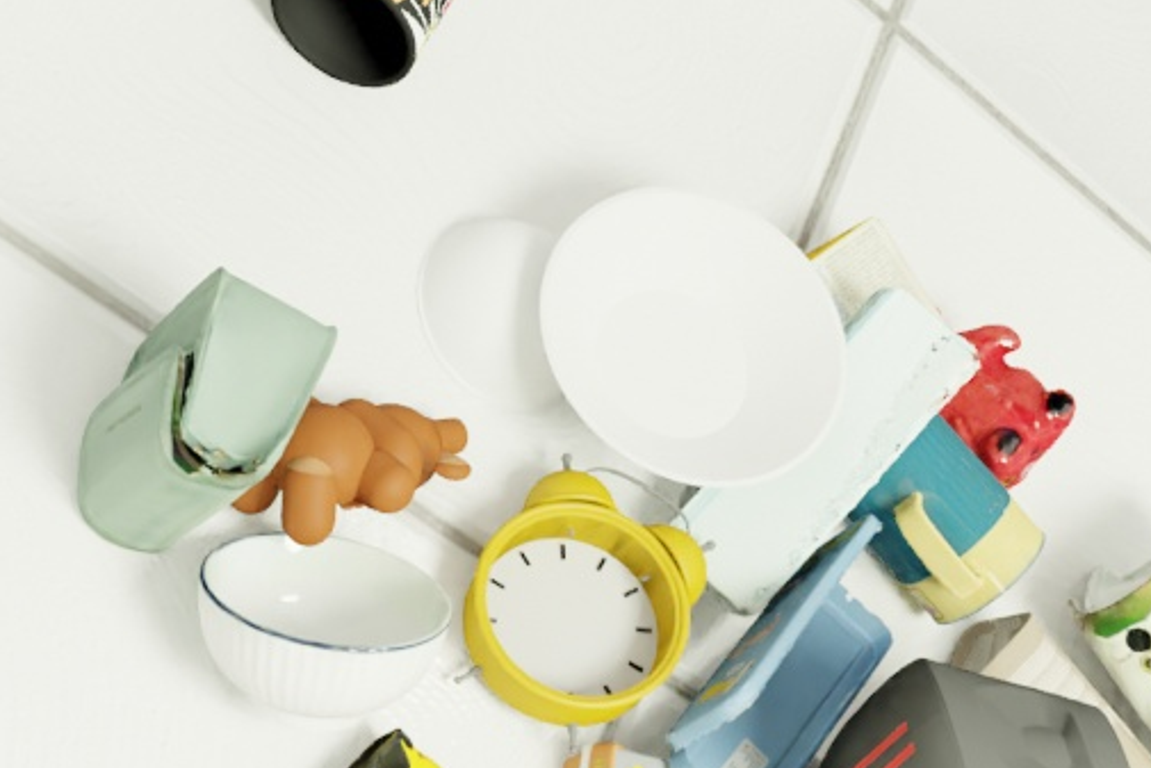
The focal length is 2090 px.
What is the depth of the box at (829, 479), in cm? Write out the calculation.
Endpoints: (944, 321), (707, 581)
Real span ≈ 19.4 cm
Span in pixels = √((944 - 707)² + (581 - 321)²) = 352 px
Distance = focal length × real span / span in pixels = 2090 × 19.4 / 352 = 115.2 cm
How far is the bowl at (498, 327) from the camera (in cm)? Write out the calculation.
Endpoints: (499, 216), (500, 411)
Real span ≈ 10.5 cm
Span in pixels = √((500 - 499)² + (411 - 216)²) = 195 px
Distance = focal length × real span / span in pixels = 2090 × 10.5 / 195 = 112.5 cm
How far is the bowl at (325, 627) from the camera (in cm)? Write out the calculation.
Endpoints: (198, 622), (452, 622)
Real span ≈ 11.9 cm
Span in pixels = 452 - 198 = 254 px
Distance = focal length × real span / span in pixels = 2090 × 11.9 / 254 = 97.9 cm
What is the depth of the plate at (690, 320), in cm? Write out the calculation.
Endpoints: (539, 335), (843, 335)
Real span ≈ 16.2 cm
Span in pixels = 843 - 539 = 304 px
Distance = focal length × real span / span in pixels = 2090 × 16.2 / 304 = 111.4 cm
